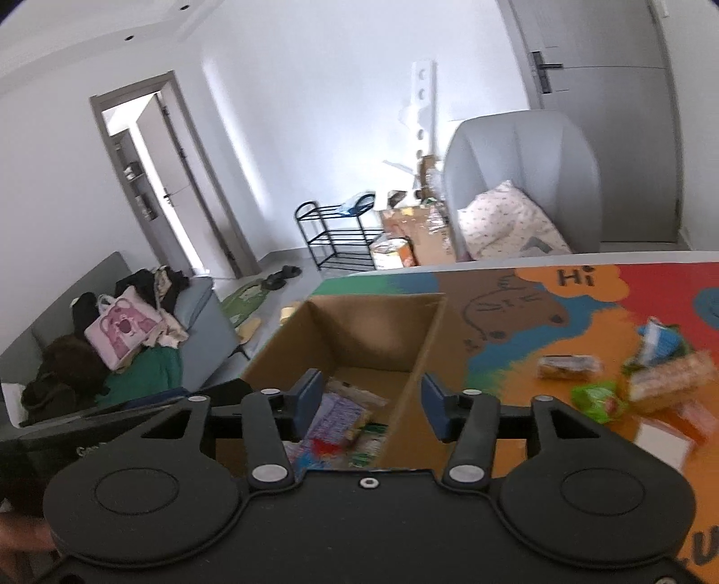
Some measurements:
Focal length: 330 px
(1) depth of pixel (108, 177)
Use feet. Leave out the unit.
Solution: 5.7
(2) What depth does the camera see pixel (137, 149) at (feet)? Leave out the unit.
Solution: 9.5
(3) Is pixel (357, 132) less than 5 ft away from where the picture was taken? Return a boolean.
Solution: false
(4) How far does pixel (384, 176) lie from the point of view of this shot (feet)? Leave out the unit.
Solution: 5.7
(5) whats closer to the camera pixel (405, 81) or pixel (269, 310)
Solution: pixel (405, 81)
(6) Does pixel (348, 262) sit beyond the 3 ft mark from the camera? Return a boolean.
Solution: true
